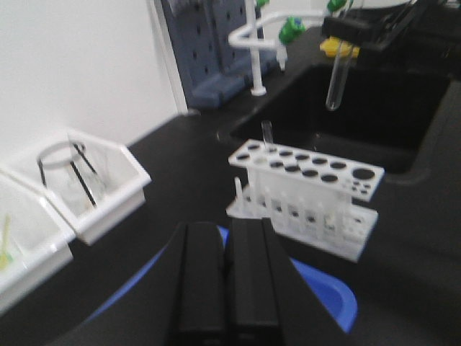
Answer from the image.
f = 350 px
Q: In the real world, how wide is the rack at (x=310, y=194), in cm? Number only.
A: 13.8
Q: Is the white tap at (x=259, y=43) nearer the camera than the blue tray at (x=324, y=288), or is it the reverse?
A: blue tray
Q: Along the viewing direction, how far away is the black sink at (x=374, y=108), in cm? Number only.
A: 106.0
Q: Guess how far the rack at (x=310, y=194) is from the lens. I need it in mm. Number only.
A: 520
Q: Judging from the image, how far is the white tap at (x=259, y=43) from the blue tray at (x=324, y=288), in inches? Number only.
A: 21.9
